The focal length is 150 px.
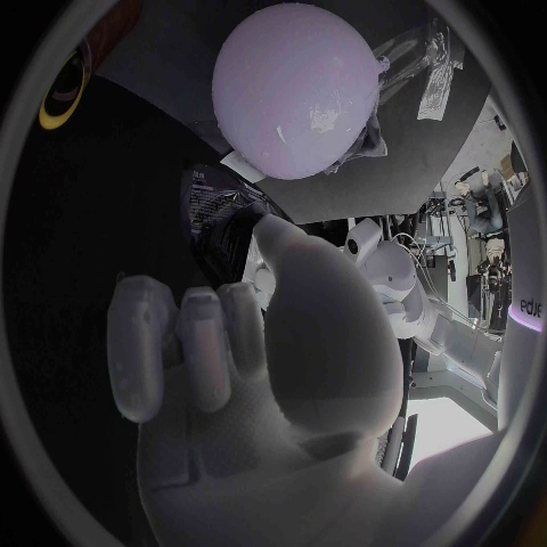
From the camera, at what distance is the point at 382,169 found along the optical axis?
317 mm

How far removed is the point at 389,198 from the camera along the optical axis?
430 mm

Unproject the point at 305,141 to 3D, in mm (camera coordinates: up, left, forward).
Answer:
(92, -32, 114)

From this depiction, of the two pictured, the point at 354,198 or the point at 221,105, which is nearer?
the point at 221,105

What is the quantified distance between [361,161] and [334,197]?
0.594 feet

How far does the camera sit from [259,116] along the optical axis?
0.101 metres

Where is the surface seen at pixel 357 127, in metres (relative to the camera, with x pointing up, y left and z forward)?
(0.112, -0.083, 0.107)

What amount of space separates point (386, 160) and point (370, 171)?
0.057 metres

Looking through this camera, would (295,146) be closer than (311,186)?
Yes

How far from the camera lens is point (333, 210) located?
57.7 centimetres

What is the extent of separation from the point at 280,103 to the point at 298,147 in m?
0.038

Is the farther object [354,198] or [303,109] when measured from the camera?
[354,198]

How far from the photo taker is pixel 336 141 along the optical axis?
11.5 cm

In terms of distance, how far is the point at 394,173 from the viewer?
317 millimetres

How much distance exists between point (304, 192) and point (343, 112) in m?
0.404

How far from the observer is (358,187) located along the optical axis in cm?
41.5

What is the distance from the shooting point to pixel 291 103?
0.283ft
